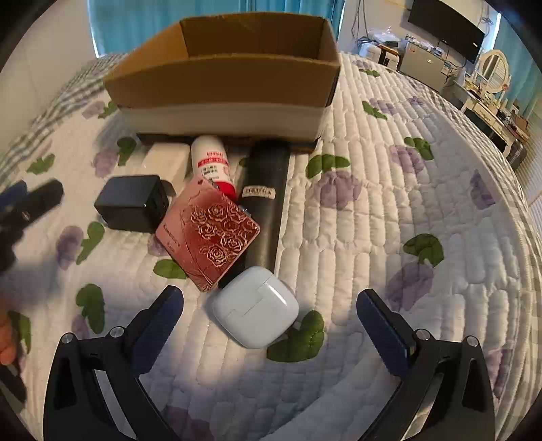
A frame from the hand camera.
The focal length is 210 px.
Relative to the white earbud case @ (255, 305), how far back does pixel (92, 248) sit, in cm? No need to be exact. 2cm
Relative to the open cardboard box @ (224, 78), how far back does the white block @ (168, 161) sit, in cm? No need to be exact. 5cm
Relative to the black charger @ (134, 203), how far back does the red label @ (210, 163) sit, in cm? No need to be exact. 3cm
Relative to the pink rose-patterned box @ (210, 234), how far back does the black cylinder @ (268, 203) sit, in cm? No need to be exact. 2cm
